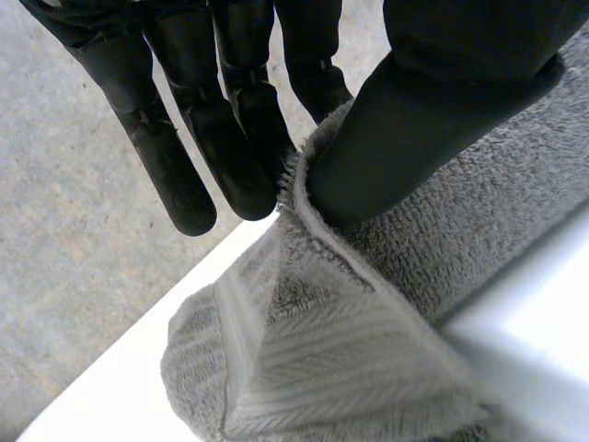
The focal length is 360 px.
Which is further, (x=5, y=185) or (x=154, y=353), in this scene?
(x=5, y=185)

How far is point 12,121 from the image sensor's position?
50.3 cm

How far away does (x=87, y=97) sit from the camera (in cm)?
53.8

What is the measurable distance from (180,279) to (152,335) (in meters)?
0.132

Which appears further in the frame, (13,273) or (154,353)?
(13,273)

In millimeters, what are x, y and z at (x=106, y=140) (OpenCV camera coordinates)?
(-290, -128, 551)

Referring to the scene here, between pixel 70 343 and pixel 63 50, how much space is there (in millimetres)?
439

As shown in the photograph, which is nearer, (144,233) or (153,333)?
(153,333)

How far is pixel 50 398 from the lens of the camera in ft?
1.771

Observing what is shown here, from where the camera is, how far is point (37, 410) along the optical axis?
0.534 meters

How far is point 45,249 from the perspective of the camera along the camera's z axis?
0.527 m

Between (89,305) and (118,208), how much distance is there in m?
0.156

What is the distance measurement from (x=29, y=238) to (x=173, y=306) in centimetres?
23.0

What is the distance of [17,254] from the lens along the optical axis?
514mm

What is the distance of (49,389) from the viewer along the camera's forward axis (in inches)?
21.23

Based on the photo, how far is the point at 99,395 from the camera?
1.440ft

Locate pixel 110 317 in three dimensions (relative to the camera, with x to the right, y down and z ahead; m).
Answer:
(-0.292, 0.147, 0.568)

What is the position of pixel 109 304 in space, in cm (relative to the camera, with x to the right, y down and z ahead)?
(-29.3, 12.6, 56.5)

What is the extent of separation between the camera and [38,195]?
1.706ft

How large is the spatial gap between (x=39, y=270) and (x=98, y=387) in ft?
0.646

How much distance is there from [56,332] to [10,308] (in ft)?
0.228
